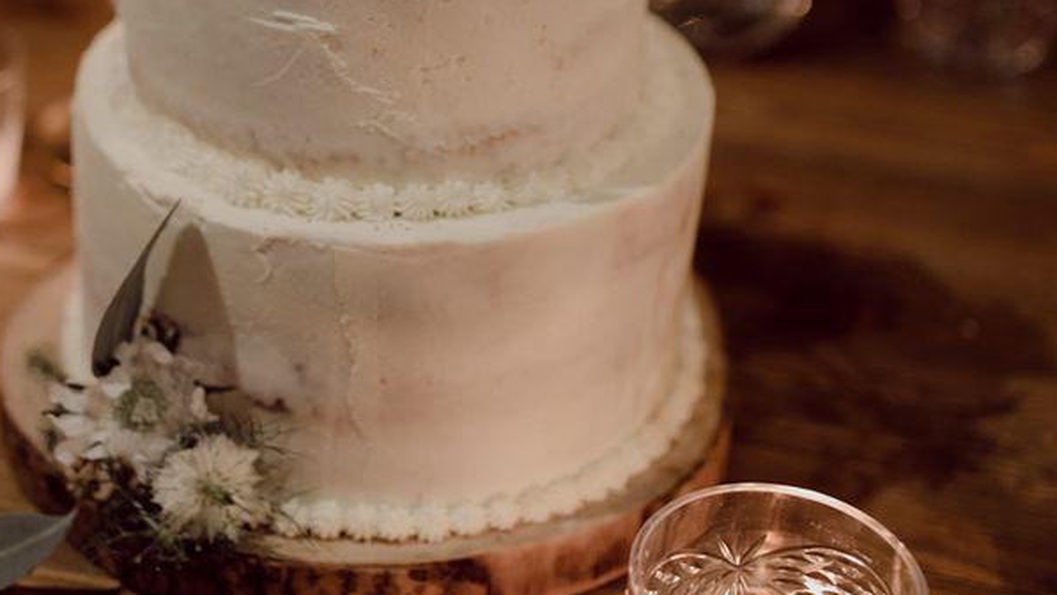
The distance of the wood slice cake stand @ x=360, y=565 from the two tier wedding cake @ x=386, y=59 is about 15.7 centimetres.
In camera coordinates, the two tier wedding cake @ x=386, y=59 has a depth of 77.6 centimetres.
